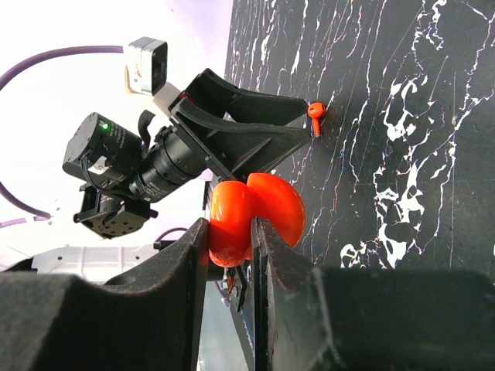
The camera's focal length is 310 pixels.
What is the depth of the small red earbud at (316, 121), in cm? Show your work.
Physical span ≈ 3.3 cm
Opposite edges: (316, 102), (316, 136)
Span in the image = 136 - 102 = 34 px
Depth = focal length · physical span / span in the image = 310 · 3.3 / 34 = 30.1 cm
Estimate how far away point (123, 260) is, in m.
0.529
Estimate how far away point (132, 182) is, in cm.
32.5
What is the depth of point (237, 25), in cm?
61.2
